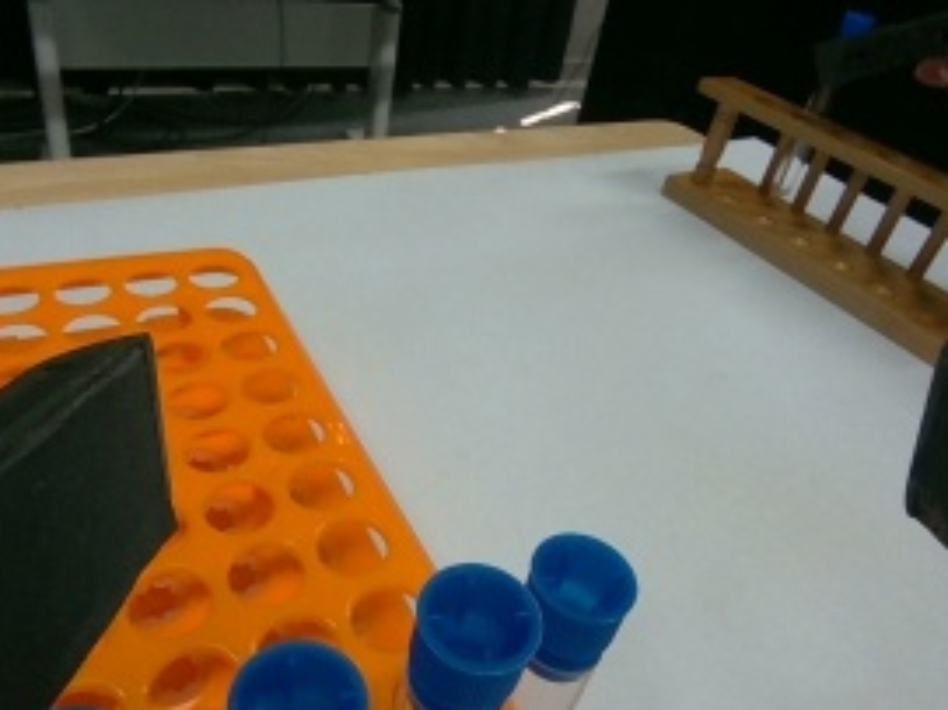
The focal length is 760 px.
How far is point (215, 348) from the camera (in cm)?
24.9
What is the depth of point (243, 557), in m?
0.187
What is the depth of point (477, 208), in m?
0.481
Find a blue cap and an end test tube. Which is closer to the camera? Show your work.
Blue cap: at (299, 694), depth ~ 9.2 cm
End test tube: at (582, 575), depth ~ 12.1 cm
Depths: 9.2 < 12.1
Answer: blue cap
